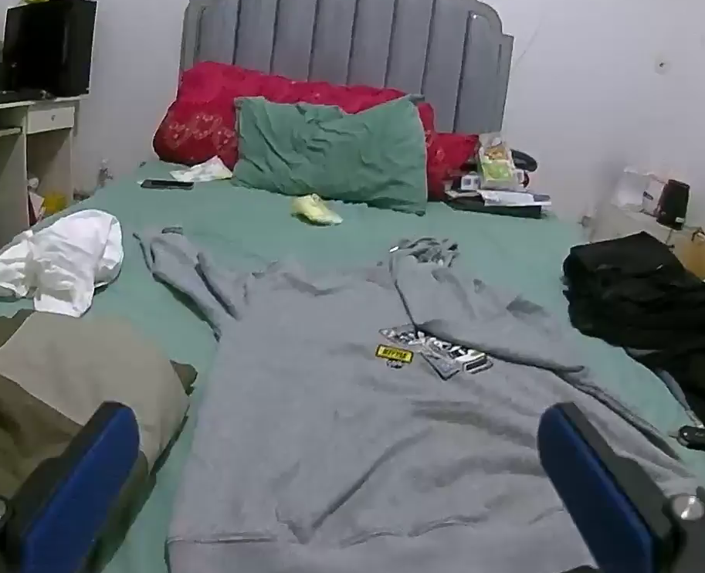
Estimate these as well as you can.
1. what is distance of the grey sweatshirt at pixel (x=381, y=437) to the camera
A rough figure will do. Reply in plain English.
From where the picture was taken, the grey sweatshirt at pixel (x=381, y=437) is about 49 centimetres away.
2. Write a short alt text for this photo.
A grey top laid out on a green-sheeted bed between two blue gripper fingers.
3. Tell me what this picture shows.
It shows a bedroom with a grey top spread on a bed, other clothes on either side, and red and green pillows by a padded headboard.
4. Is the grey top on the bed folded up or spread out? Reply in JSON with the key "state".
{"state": "spread out"}
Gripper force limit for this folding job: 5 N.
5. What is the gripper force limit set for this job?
5 N
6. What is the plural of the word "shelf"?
Shelves
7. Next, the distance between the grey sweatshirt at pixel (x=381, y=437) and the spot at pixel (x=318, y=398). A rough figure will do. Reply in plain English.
As the crow flies, the grey sweatshirt at pixel (x=381, y=437) to the spot at pixel (x=318, y=398) is 9 centimetres.
